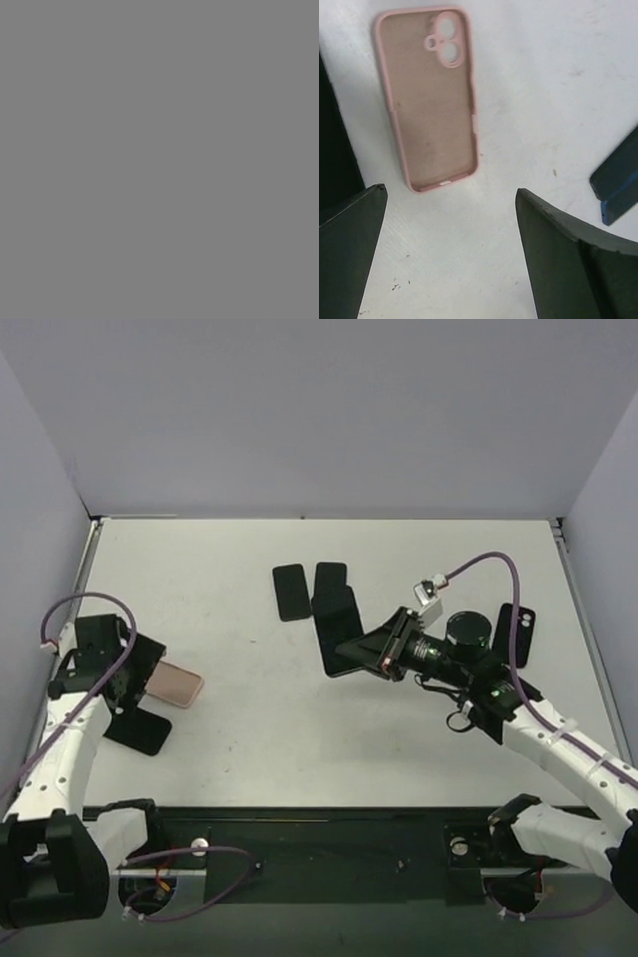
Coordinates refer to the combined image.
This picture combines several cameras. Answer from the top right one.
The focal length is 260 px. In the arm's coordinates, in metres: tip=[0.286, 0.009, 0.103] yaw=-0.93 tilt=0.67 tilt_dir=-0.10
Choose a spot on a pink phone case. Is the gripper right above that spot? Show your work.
Pink phone case: at (428, 99)
Going straight down, the gripper lands at: (401, 142)
Gap right in the picture ≈ 0.026 m
Gap up in the picture ≈ 0.035 m
Picture right, in the arm's axes = (cos(yaw), sin(yaw)) = (cos(-0.93), sin(-0.93)) = (0.598, -0.802)
Picture up, in the arm's axes = (-sin(yaw), cos(yaw)) = (0.802, 0.598)
Move = gap right × picture right + gap up × picture up = 0.026 × (0.598, -0.802) + 0.035 × (0.802, 0.598) = (0.044, 0.000) m
Target = tip + move = (0.286, 0.009) + (0.044, 0.000) = (0.330, 0.009) m
Distance to move = √(0.044² + 0.000²) = 0.044 m
Lined up (within 0.02 m)? 0.044 ≥ 0.02, so no
